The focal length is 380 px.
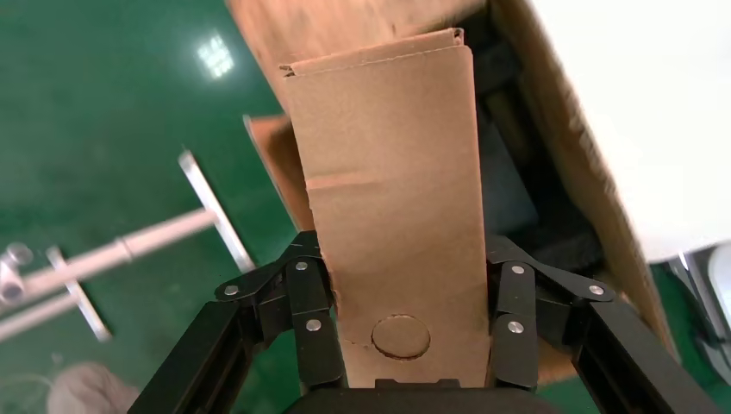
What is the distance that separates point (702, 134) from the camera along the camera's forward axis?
1.391ft

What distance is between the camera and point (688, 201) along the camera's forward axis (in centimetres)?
45.2

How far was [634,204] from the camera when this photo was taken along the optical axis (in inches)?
18.34

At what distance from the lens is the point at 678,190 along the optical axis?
45.0 centimetres

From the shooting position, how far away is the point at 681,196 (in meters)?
0.452
